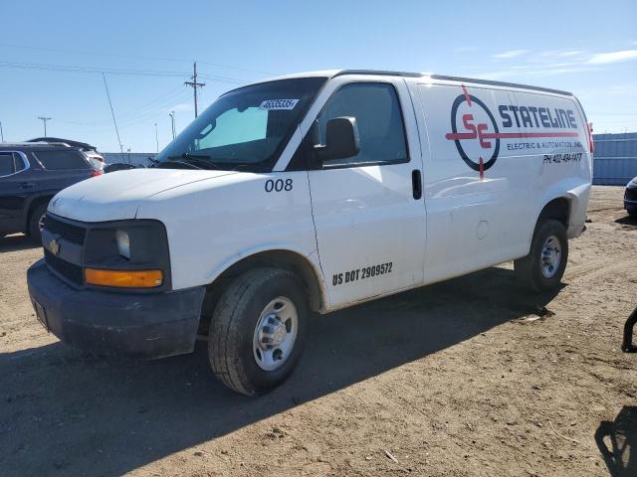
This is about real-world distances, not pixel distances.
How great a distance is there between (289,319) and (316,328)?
1.26 metres

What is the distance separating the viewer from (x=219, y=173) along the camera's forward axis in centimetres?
350

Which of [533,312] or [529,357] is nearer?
[529,357]

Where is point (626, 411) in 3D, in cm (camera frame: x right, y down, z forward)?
(203, 114, 344)

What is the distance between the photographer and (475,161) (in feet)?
16.1

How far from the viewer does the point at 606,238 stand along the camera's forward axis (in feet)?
32.6

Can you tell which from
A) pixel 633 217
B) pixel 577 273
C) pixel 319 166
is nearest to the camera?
pixel 319 166

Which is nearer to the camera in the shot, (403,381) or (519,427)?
(519,427)

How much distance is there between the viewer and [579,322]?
16.9 ft

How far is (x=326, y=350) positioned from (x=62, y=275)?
214 centimetres

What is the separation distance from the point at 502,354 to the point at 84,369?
133 inches

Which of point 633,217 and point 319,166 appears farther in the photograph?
point 633,217

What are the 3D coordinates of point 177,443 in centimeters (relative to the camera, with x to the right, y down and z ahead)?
(-83, 121, 308)

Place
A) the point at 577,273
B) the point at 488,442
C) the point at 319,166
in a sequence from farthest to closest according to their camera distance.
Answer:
the point at 577,273 → the point at 319,166 → the point at 488,442

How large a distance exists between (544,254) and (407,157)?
9.05ft

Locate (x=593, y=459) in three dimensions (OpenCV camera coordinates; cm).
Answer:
(155, 124, 294)

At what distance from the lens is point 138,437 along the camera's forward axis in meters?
3.14

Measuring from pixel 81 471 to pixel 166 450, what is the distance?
17.7 inches

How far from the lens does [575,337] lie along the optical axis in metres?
4.75

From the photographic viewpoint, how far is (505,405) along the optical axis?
11.6 ft

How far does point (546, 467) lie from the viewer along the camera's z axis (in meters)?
2.87

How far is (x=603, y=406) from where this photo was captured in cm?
351

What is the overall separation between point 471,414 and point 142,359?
6.91 feet
